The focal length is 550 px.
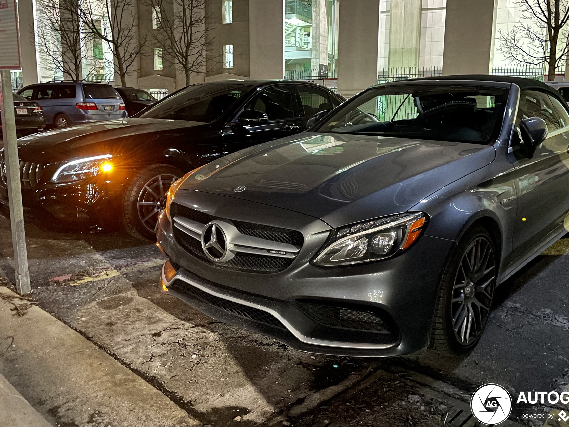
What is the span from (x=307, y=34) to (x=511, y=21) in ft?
59.0

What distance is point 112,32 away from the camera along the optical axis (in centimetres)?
2701

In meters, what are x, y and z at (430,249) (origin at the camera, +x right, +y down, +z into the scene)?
(0.70, 0.17, 2.62)

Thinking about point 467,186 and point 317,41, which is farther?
point 317,41

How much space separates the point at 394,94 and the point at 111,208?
8.79ft

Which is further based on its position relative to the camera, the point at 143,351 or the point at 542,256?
the point at 542,256

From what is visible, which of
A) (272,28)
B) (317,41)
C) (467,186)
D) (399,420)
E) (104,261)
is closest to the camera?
(399,420)

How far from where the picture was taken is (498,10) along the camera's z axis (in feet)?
94.3

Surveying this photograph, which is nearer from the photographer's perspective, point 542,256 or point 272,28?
point 542,256

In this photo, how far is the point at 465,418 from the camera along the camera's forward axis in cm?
250

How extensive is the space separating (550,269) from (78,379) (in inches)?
146

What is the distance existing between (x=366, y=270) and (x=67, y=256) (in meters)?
3.41

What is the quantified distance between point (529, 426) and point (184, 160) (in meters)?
3.87

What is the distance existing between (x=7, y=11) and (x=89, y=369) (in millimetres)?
2572

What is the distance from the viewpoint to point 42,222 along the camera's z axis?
196 inches

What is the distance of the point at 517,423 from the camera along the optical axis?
2.49 m

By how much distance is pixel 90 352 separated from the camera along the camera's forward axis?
320 centimetres

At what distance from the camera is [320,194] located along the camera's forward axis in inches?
112

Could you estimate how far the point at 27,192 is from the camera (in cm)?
496

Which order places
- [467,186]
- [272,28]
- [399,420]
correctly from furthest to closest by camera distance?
1. [272,28]
2. [467,186]
3. [399,420]

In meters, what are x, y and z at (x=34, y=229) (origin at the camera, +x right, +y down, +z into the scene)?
(-2.66, 0.17, 5.94)

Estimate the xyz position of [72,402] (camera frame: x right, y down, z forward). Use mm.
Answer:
(-1029, 916, 2710)

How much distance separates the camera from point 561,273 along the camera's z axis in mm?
4442
